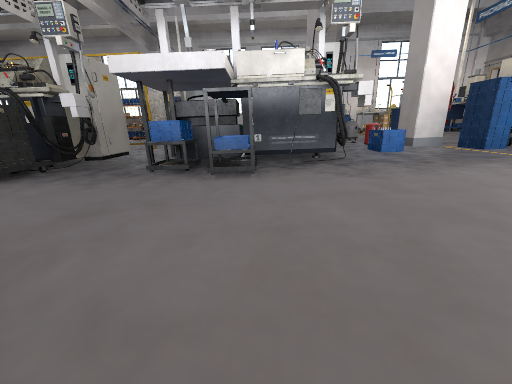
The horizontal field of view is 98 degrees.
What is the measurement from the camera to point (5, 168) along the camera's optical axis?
2098mm

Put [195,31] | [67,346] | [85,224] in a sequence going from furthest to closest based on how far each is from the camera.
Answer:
[195,31] → [85,224] → [67,346]

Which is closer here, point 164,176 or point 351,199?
point 351,199

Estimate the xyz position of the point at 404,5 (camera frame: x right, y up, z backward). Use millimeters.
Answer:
(5052, 6345, -7628)

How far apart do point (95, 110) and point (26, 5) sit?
47.99 inches

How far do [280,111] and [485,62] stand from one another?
13276 millimetres

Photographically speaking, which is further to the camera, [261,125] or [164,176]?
[261,125]

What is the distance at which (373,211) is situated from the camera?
3.530 ft

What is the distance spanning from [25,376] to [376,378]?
2.010 feet

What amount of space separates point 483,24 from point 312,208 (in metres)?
14.64

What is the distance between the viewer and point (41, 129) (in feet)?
8.56

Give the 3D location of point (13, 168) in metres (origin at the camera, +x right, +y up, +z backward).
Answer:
(-2.343, 0.227, -2.167)

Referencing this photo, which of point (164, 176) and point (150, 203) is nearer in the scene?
point (150, 203)

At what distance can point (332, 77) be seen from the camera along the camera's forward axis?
2.40 meters

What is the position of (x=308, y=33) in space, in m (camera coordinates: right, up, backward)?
(0.835, 2.520, -3.566)

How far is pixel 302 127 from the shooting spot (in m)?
2.65

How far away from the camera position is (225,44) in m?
9.96

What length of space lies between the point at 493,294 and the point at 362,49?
1229.1 cm

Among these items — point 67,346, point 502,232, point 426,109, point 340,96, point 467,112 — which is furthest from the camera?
point 426,109

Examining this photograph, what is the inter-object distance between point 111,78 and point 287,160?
3225 millimetres

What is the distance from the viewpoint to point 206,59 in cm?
213.8

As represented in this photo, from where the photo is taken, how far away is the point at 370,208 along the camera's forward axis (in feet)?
3.66

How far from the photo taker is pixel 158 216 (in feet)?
3.66
